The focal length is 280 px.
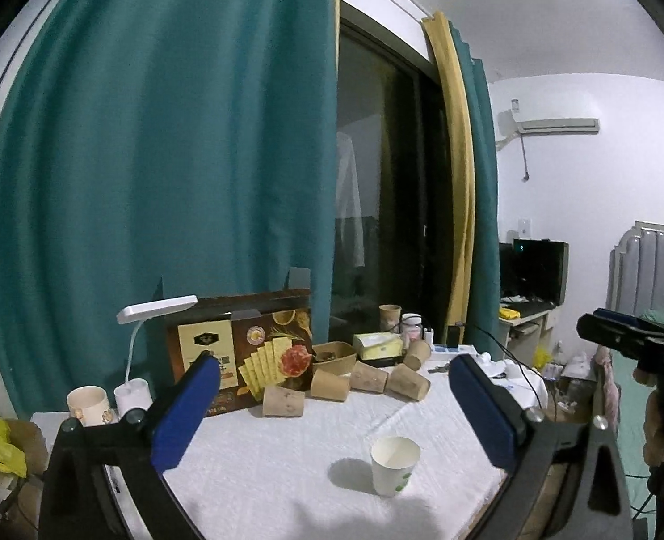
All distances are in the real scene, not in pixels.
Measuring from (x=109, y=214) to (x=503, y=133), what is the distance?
107.03 inches

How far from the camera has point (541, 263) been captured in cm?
155.3

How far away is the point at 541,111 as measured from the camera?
4.933ft

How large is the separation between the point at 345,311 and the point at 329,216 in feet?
3.04

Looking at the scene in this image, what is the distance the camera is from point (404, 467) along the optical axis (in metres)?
0.28

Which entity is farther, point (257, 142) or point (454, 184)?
point (454, 184)

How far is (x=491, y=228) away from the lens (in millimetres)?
1155

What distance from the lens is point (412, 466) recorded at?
0.941 feet

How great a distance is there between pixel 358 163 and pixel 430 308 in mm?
815

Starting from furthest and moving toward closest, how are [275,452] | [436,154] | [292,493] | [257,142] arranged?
[436,154] → [257,142] → [275,452] → [292,493]

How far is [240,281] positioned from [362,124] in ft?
3.14

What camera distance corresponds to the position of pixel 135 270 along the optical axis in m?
0.47

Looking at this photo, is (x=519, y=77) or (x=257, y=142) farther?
(x=519, y=77)

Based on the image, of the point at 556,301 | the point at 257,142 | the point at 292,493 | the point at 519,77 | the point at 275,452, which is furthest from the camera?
the point at 519,77

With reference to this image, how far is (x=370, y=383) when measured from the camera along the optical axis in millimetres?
612

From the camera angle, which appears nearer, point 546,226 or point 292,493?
point 292,493

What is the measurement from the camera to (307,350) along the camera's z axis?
0.63 metres

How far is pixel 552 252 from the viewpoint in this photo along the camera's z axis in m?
1.47

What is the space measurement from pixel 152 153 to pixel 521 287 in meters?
2.21

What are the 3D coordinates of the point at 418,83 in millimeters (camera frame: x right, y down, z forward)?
(505, -1093, 1279)

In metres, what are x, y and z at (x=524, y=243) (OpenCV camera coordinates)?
(1.439, -0.205, 1.681)

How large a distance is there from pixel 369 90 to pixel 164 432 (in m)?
1.47

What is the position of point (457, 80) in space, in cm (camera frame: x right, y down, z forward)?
(65.6, -100.0, 108.2)
